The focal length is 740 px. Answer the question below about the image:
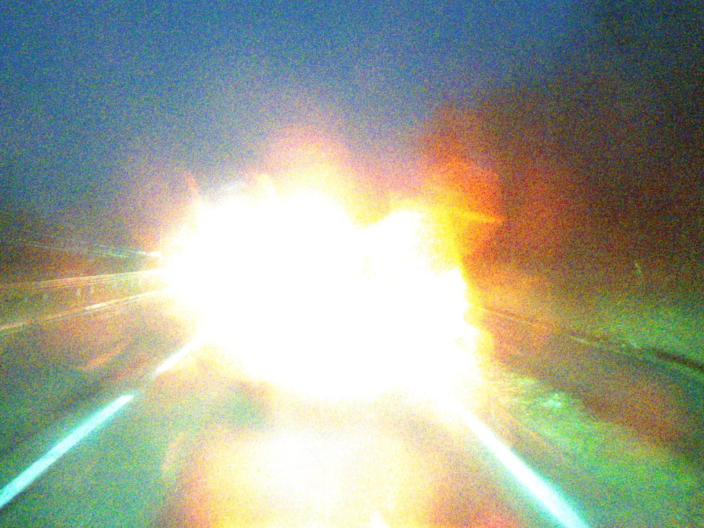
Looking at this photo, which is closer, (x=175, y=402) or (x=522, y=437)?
(x=522, y=437)

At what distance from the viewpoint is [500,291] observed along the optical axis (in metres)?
28.8

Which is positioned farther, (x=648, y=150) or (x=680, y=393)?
(x=648, y=150)

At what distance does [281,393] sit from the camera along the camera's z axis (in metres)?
7.59

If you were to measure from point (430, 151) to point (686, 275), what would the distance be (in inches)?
1132

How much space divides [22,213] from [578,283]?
26967mm

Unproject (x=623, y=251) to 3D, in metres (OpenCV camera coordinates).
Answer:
(7.64, -0.35, 21.17)

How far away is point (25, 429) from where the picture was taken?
646 cm

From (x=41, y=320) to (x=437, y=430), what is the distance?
37.7ft

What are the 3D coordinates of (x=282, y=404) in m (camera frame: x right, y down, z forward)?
(-0.70, 1.35, 7.47)

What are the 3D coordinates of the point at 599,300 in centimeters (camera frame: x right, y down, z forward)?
(643, 90, 1950)

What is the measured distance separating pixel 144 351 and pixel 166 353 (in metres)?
0.39

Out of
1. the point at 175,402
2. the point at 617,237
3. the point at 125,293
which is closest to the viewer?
the point at 175,402

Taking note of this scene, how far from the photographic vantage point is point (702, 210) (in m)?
14.6

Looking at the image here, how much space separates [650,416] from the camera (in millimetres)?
7111

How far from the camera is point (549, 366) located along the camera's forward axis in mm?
10191

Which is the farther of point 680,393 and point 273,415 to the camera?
point 680,393

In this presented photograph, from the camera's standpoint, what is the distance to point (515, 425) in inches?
276

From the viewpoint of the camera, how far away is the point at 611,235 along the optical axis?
21401 millimetres

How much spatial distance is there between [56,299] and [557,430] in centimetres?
1430

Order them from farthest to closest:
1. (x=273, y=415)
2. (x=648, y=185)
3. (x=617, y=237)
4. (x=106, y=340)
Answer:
1. (x=617, y=237)
2. (x=648, y=185)
3. (x=106, y=340)
4. (x=273, y=415)

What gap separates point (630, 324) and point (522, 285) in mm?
11229

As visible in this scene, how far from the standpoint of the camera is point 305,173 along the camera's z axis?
281 inches
